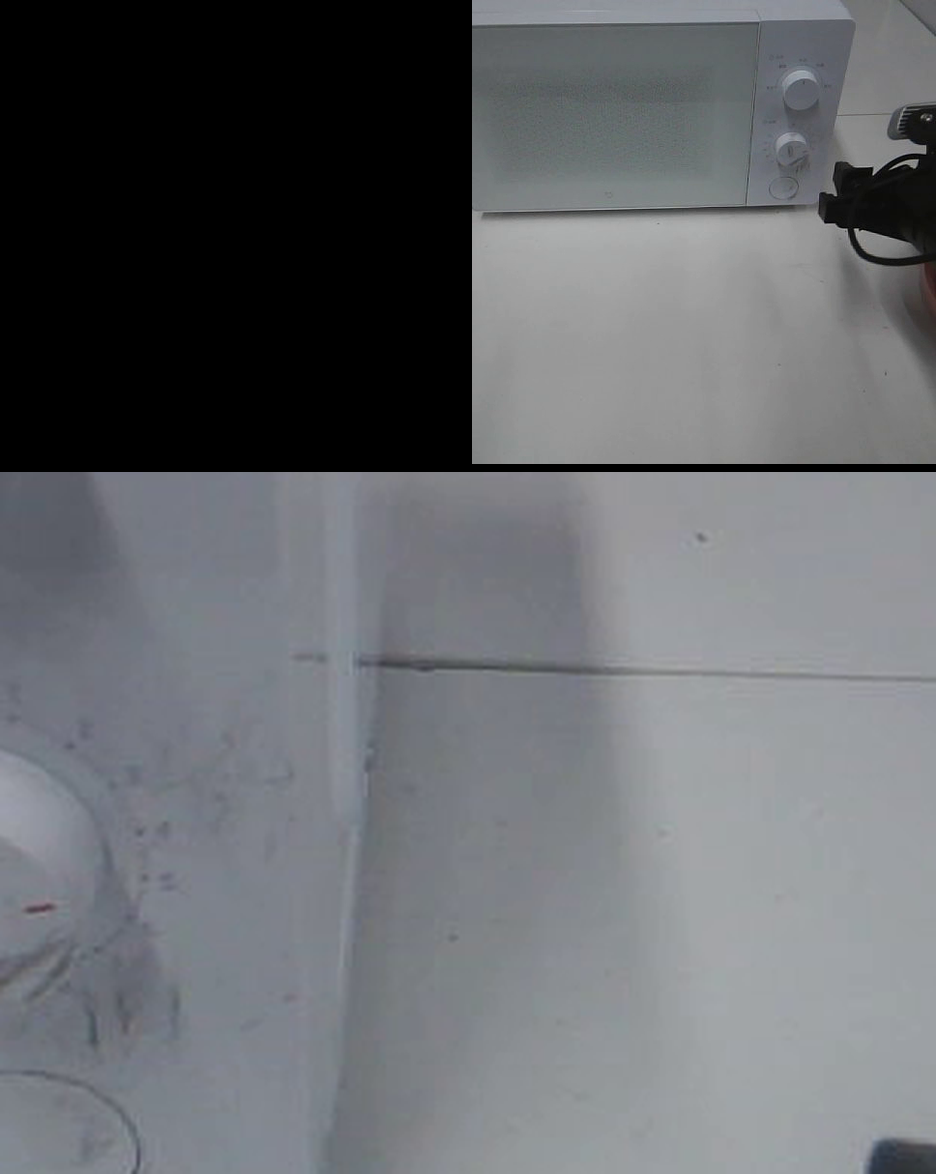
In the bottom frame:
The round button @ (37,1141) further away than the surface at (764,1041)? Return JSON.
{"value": false}
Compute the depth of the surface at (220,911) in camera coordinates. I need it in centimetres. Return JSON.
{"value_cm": 22.3}
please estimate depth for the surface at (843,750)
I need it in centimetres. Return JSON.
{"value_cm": 46.1}
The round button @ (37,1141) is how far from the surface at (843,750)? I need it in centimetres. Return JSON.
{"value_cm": 28.9}
